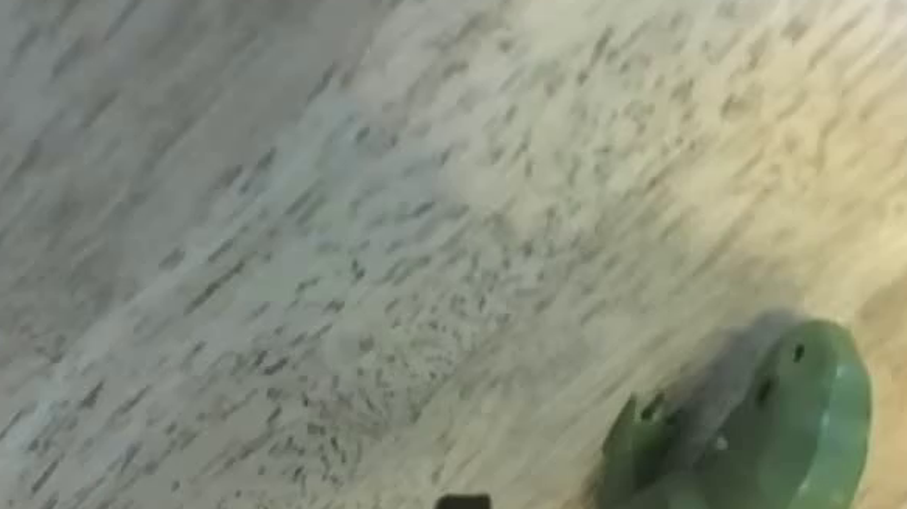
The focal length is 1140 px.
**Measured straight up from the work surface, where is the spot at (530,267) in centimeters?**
0.0 cm

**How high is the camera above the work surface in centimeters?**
21.2 cm

